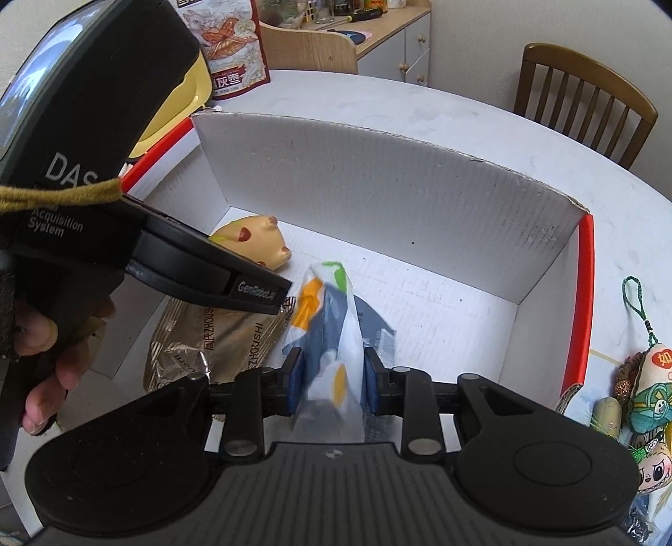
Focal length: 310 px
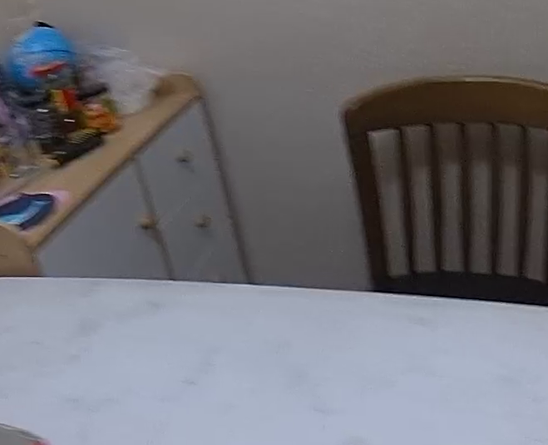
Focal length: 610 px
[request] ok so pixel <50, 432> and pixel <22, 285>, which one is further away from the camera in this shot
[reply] Pixel <22, 285>.
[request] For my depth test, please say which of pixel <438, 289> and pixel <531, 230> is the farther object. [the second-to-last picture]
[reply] Pixel <438, 289>.
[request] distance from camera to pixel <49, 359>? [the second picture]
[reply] 54.5 centimeters.
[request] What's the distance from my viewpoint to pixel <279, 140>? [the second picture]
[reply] 121.7 centimeters.
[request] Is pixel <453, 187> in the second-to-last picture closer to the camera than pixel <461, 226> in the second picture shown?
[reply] Yes.
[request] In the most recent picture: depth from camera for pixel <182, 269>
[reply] 108.6 centimeters.
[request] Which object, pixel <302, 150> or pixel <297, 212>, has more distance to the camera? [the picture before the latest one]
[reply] Pixel <297, 212>.
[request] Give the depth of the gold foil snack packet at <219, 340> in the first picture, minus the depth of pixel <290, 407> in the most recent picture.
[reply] -27.2 centimeters.
